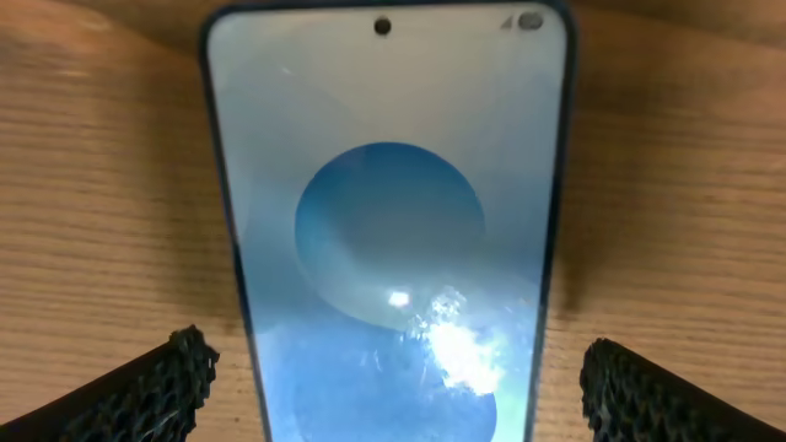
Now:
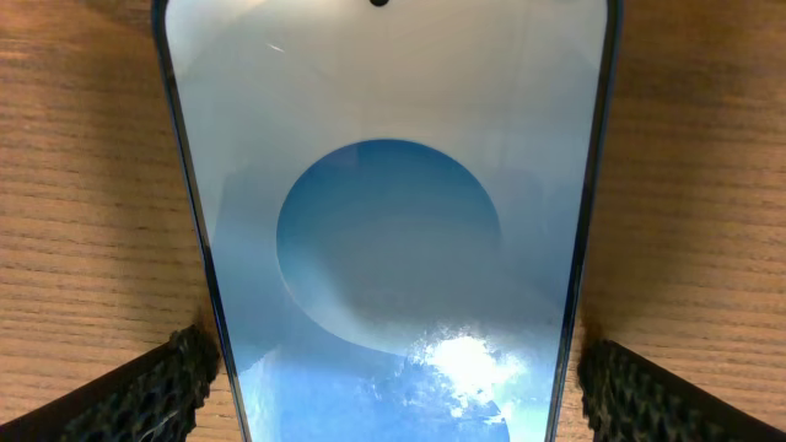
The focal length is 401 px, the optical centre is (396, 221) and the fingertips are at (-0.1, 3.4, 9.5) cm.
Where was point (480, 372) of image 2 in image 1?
[470, 345]
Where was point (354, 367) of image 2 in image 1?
[360, 341]
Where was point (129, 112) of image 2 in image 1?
[172, 120]
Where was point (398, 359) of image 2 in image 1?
[398, 333]
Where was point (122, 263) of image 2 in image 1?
[158, 251]
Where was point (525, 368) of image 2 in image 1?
[507, 341]
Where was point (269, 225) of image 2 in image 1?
[289, 215]
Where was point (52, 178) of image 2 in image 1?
[101, 177]
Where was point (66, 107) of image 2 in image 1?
[118, 117]
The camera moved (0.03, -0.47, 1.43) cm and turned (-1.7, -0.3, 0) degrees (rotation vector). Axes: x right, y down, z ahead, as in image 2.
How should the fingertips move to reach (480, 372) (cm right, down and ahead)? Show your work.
Match in image 1: (470, 345)
Lens distortion: small
Corrected for the turn = (470, 345) rotated by (1.7, 0.3, 0) degrees = (472, 332)
Parallax in y = 332 − 372 = -40 px
Pixels from centre = 332 − 221 = 111 px
Depth = (focal length × move down − pixels from centre × move ahead) ÷ parallax = (401 × (-0.47) − 111 × 1.43) ÷ (-40) = (-188.47 − 158.73) ÷ (-40) = -347.2 ÷ (-40) = 8.7 cm
Right of the camera = (x − centre x) × depth ÷ focal length = (480 − 396) × 8.7 ÷ 401 = 1.8 cm
Down from the camera = (y − centre y) × depth ÷ focal length = (372 − 221) × 8.7 ÷ 401 = 3.3 cm
Offset = (right, down, depth) − fingertips = (1.8, 3.3, 8.7) − (-0.1, 3.4, 9.5) = (1.9, -0.1, -0.8) cm
Would the fingertips close on that exact spot? yes
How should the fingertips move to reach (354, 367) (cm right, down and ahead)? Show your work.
Match in image 1: (360, 341)
Lens distortion: small
Corrected for the turn = (360, 341) rotated by (1.7, 0.3, 0) degrees = (362, 328)
Parallax in y = 328 − 367 = -39 px
Pixels from centre = 328 − 221 = 107 px
Depth = (focal length × move down − pixels from centre × move ahead) ÷ parallax = (401 × (-0.47) − 107 × 1.43) ÷ (-39) = (-188.47 − 153.01) ÷ (-39) = -341.48 ÷ (-39) = 8.8 cm
Right of the camera = (x − centre x) × depth ÷ focal length = (354 − 396) × 8.8 ÷ 401 = -0.9 cm
Down from the camera = (y − centre y) × depth ÷ focal length = (367 − 221) × 8.8 ÷ 401 = 3.2 cm
Offset = (right, down, depth) − fingertips = (-0.9, 3.2, 8.8) − (-0.1, 3.4, 9.5) = (-0.8, -0.2, -0.7) cm
Would the fingertips close on that exact spot? yes
